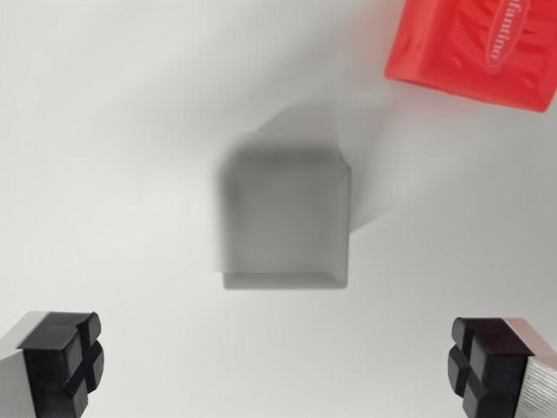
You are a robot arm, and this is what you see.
Input: Give an estimate of the distance between point (x=365, y=322) and point (x=513, y=278). Give it in metres.
Output: About 0.086 m.
Input: What's the z-distance of point (x=221, y=290) from the camera (metres)?
Output: About 0.253 m.
Input: is the camera less than 0.6 m away from point (x=418, y=285)
Output: Yes.
Input: How far is point (x=260, y=152) from where the picture was taken (metres)?
Output: About 0.229 m.
Input: camera to point (x=361, y=230) distance pls
Give it in metres.
Output: About 0.241 m.
Input: Distance from camera: which is greater, point (x=182, y=72) or point (x=365, y=322)?
Output: Point (x=365, y=322).
Input: Tell me how far into the scene point (x=513, y=278) sits, measured from the camera. Give it in metres.
Output: About 0.250 m.
